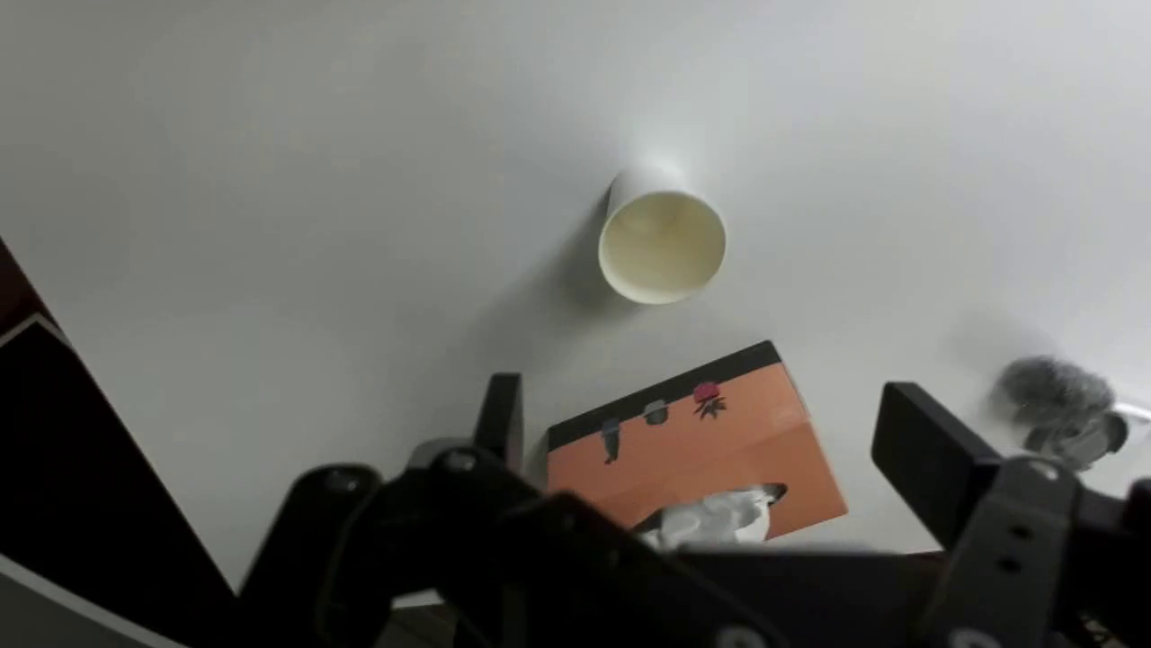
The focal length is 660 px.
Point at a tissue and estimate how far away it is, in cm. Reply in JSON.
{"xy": [714, 519], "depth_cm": 53.3}
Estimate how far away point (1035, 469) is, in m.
0.115
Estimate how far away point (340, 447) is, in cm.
68.1
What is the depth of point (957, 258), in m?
0.581
